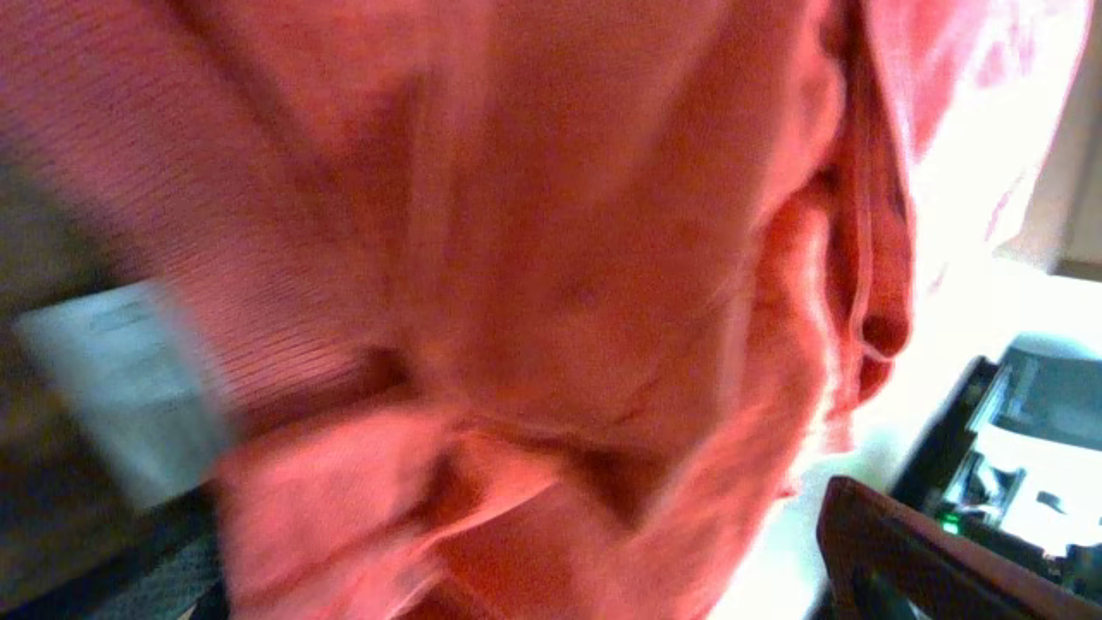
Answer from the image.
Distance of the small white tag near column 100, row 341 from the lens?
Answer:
Approximately 7.5 centimeters.
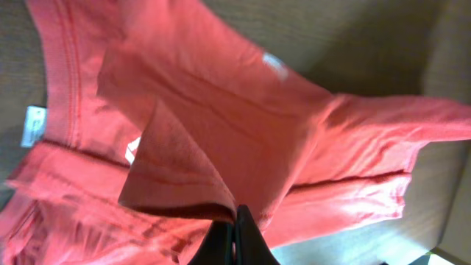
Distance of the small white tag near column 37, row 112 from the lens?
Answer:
Approximately 18.9 centimeters.
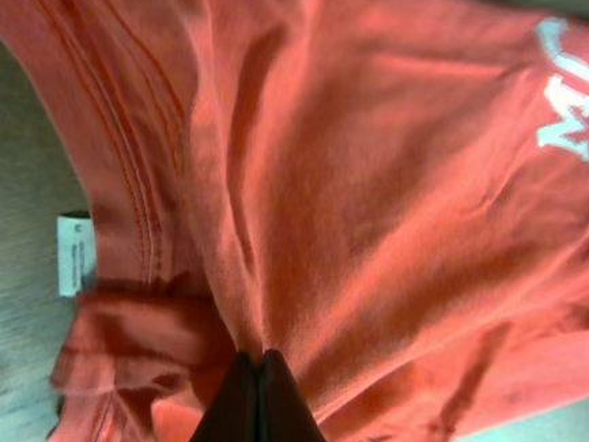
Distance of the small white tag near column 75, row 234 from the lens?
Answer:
Approximately 15.9 centimeters.
